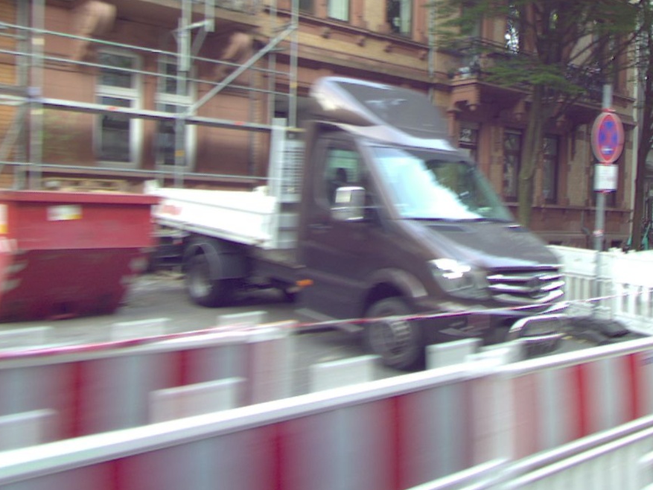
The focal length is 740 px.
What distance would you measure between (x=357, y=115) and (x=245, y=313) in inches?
120

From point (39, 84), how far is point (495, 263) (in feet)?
26.2

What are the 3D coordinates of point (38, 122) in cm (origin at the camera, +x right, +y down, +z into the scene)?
(-482, -197, 1225)

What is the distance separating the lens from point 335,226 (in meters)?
7.77

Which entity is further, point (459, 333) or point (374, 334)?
point (374, 334)

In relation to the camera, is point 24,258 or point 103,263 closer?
point 24,258

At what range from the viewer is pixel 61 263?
26.3 ft

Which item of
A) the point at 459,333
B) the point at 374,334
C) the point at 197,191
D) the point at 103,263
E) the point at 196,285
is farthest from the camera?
the point at 197,191

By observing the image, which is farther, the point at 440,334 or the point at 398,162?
the point at 398,162

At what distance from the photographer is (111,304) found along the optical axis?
9002 millimetres

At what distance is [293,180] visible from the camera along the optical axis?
8.65 metres

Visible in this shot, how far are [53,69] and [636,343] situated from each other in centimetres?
987

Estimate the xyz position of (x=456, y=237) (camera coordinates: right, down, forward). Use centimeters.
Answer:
(120, -7, 686)

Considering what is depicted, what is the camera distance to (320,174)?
8.00m

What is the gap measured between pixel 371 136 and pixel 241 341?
253cm

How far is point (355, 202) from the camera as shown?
7188mm

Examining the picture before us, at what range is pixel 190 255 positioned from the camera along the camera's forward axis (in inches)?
405

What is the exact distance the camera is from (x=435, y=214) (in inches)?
283

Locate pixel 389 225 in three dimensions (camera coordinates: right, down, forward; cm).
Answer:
(60, -19, 717)

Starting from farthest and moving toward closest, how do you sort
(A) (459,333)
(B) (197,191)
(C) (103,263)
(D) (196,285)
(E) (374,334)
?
(B) (197,191), (D) (196,285), (C) (103,263), (E) (374,334), (A) (459,333)

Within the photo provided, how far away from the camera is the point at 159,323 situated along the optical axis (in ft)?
27.7

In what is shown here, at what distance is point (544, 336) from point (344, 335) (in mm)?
2442

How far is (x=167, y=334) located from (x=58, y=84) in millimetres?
6492
